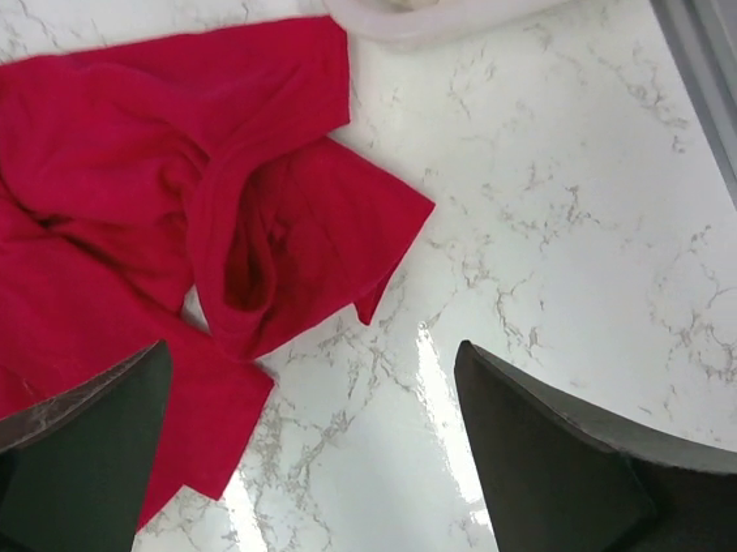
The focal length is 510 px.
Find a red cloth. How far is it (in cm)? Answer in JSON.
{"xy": [108, 179], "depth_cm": 31.6}
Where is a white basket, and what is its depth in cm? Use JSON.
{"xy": [355, 4], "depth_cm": 23.9}
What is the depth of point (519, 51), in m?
0.34
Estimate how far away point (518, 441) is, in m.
0.10
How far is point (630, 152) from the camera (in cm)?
32.7
